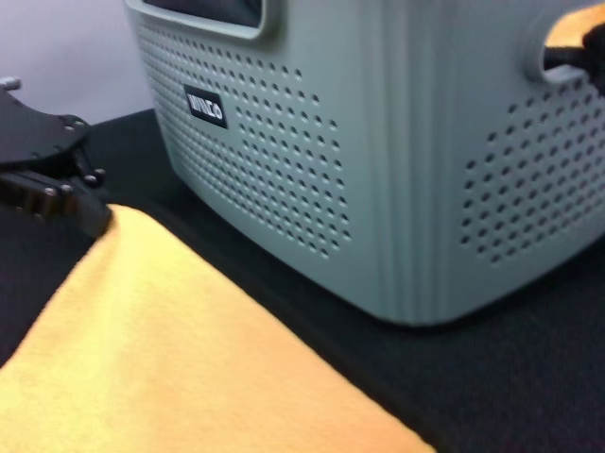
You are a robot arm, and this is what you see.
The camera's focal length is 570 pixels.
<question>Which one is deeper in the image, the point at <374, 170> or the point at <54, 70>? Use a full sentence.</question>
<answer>From the camera's viewpoint, the farther of the point at <54, 70> and the point at <374, 170> is the point at <54, 70>.</answer>
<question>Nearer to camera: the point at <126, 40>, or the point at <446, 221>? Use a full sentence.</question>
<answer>From the camera's viewpoint, the closer of the point at <126, 40> and the point at <446, 221> is the point at <446, 221>.</answer>
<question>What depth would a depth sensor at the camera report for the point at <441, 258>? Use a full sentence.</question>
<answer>The range from the camera to the point at <441, 258> is 280 millimetres.</answer>
